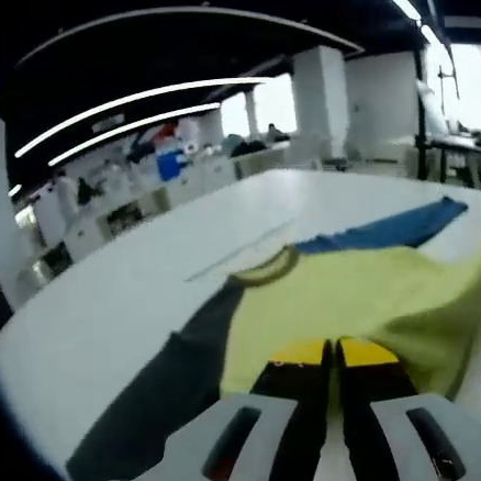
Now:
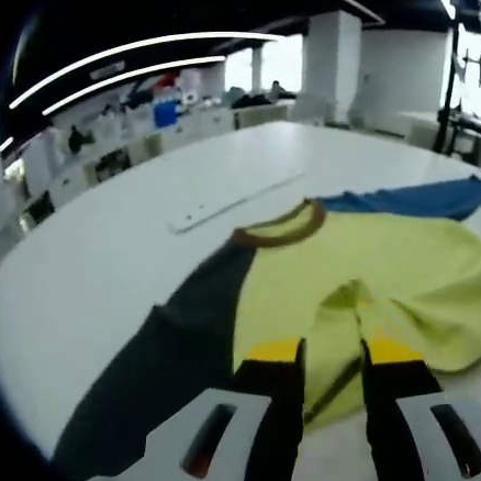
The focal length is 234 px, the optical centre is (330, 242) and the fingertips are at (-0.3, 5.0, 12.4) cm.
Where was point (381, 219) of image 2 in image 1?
[342, 256]
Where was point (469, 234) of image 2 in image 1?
[422, 258]
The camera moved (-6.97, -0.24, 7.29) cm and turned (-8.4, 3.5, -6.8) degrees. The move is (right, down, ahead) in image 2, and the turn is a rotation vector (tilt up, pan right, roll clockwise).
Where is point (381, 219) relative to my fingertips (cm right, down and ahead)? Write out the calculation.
Same point in image 1: (342, 256)
Lens distortion: small
Corrected for the turn = (342, 256) rotated by (8.4, -3.5, 6.8) degrees = (328, 222)
Parallax in x = 328 - 381 = -53 px
Pixels from centre = 328 - 330 = -2 px
Depth = (focal length × move right - pixels from centre × move ahead) / parallax = (234 × (-6.97) - (-2) × 7.29) / (-53) = (-1630.98 - (-14.58)) / (-53) = -1616.4 / (-53) = 30.5 cm
Right of the camera ≈ 6.8 cm
Down from the camera ≈ -3.1 cm
Offset = (right, down, depth) - fingertips = (6.8, -3.1, 30.5) - (-0.3, 5.0, 12.4) = (7.1, -8.1, 18.1) cm
Between the fingers? no
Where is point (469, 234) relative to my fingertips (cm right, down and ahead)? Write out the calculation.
Same point in image 1: (422, 258)
Lens distortion: too large to triangulate
Estimated depth ≈ 28.7 cm
Right of the camera ≈ 19.6 cm
Down from the camera ≈ -1.1 cm
Offset = (right, down, depth) - fingertips = (19.6, -1.1, 28.7) - (-0.3, 5.0, 12.4) = (19.9, -6.1, 16.3) cm
Between the fingers? no
